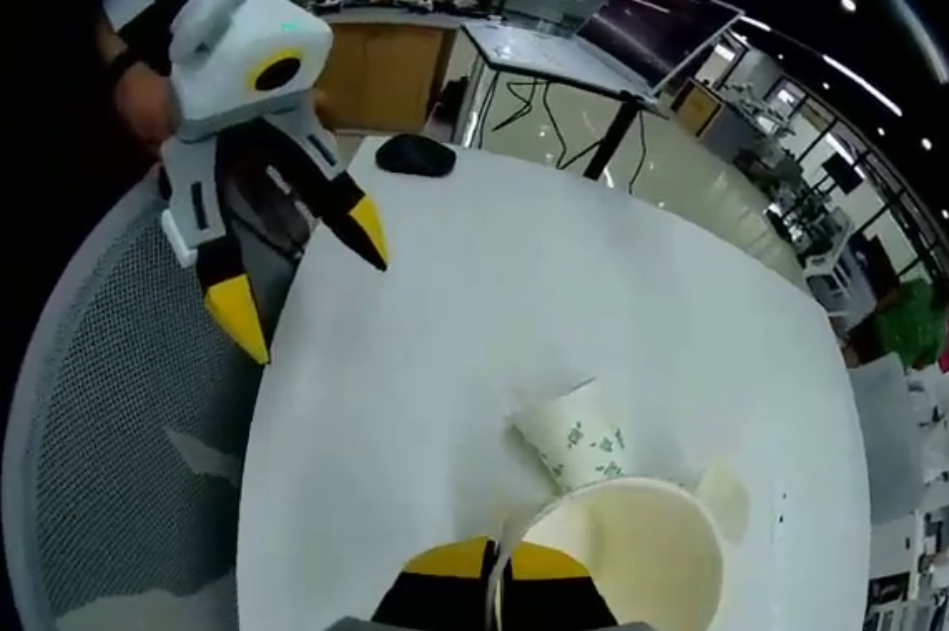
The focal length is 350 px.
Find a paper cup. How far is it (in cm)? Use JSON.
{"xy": [570, 429], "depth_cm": 21.9}
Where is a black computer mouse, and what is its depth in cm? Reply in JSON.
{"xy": [416, 155], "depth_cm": 35.2}
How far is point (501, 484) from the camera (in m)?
0.254
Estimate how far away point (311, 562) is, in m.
0.192
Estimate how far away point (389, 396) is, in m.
0.258
